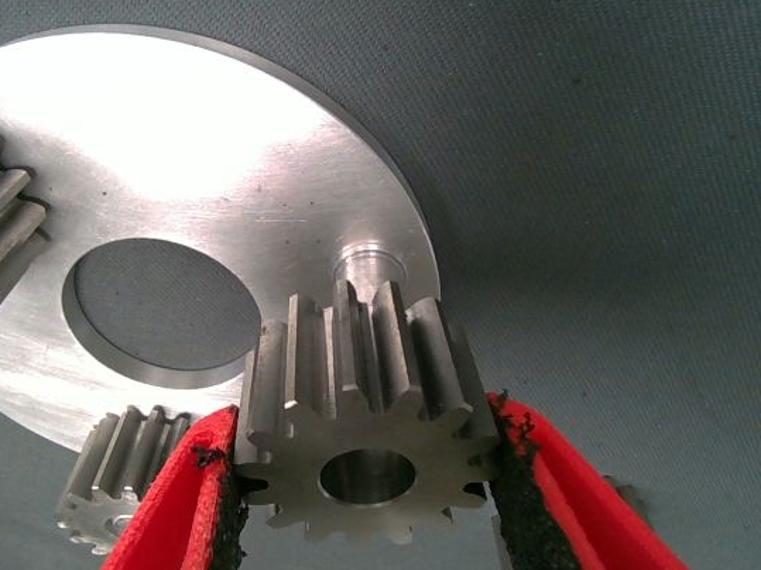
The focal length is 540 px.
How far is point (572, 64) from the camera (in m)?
0.104
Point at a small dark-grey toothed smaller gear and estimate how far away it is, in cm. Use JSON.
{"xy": [127, 447], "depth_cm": 15.0}
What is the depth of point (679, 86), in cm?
10.6
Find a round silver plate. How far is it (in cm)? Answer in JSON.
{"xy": [156, 133], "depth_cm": 10.8}
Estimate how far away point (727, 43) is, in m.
0.101
